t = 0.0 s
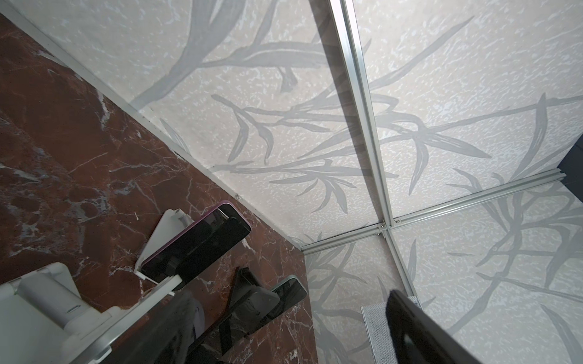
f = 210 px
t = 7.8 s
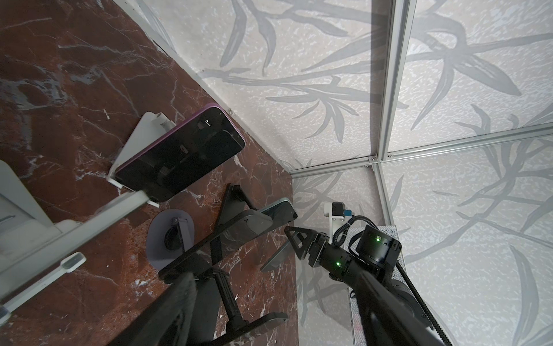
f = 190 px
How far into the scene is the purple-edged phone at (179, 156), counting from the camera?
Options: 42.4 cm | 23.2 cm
23.2 cm
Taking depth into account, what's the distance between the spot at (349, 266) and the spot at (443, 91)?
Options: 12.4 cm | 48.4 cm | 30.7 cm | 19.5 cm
48.4 cm
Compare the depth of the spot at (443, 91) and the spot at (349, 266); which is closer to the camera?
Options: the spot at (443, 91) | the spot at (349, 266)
the spot at (349, 266)
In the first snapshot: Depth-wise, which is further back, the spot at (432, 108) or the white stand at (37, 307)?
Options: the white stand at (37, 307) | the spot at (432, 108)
the spot at (432, 108)
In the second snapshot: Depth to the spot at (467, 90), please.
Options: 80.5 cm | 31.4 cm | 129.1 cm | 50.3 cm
50.3 cm
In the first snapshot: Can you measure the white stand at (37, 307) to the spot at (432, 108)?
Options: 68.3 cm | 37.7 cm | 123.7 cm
68.3 cm
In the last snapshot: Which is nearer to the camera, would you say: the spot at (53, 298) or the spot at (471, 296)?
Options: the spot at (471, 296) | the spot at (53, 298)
the spot at (53, 298)
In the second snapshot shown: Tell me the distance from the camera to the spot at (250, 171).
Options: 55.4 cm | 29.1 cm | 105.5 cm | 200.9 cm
55.4 cm
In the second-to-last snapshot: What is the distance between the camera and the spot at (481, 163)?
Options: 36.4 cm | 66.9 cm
66.9 cm
